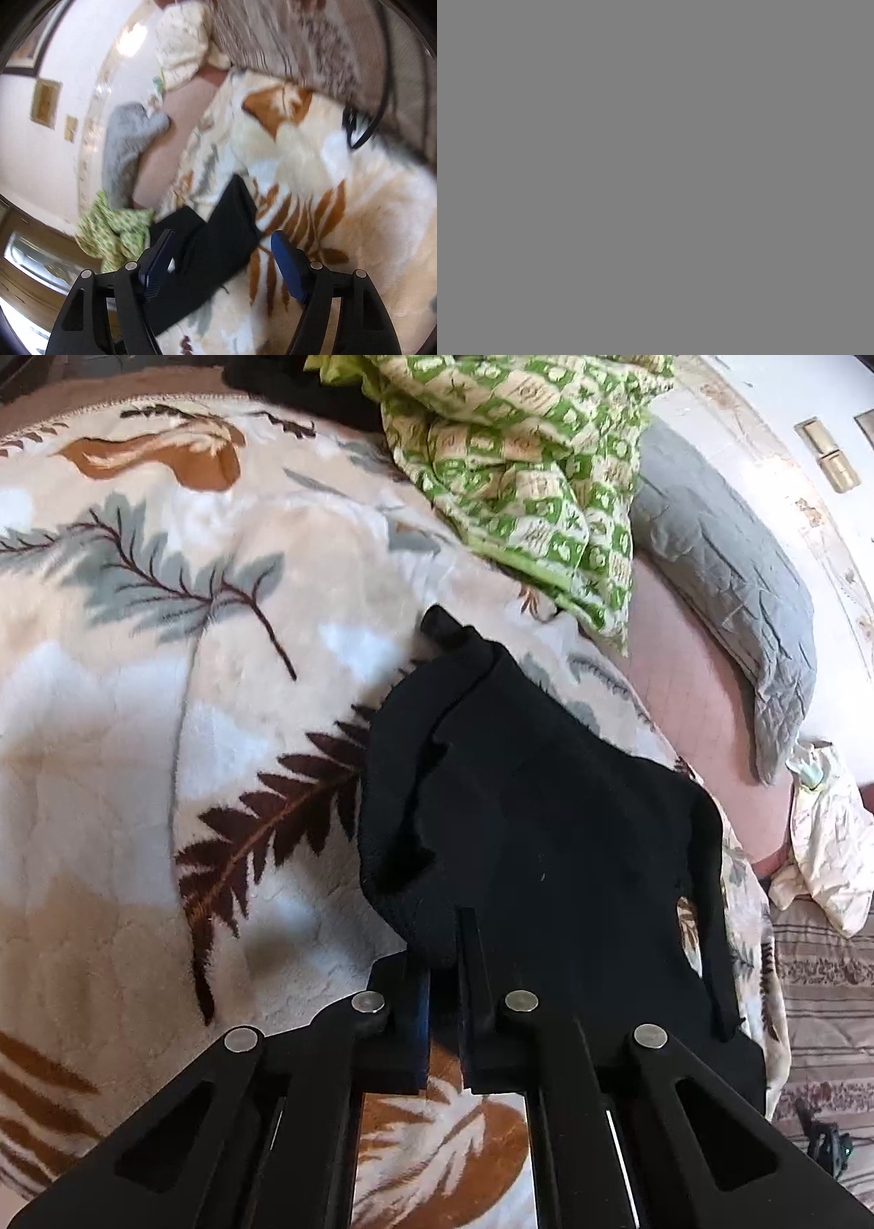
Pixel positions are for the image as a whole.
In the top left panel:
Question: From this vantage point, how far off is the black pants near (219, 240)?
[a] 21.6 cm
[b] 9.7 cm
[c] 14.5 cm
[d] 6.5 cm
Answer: a

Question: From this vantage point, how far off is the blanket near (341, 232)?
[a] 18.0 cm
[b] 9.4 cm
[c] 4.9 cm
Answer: b

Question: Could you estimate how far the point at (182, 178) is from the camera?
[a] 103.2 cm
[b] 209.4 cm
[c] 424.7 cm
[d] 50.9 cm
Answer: d

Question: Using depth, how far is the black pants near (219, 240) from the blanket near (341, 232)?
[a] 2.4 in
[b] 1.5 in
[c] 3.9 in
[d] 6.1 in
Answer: d

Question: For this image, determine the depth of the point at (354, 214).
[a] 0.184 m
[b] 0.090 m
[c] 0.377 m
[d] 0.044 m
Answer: b

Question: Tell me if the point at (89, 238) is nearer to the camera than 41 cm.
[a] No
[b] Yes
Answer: a

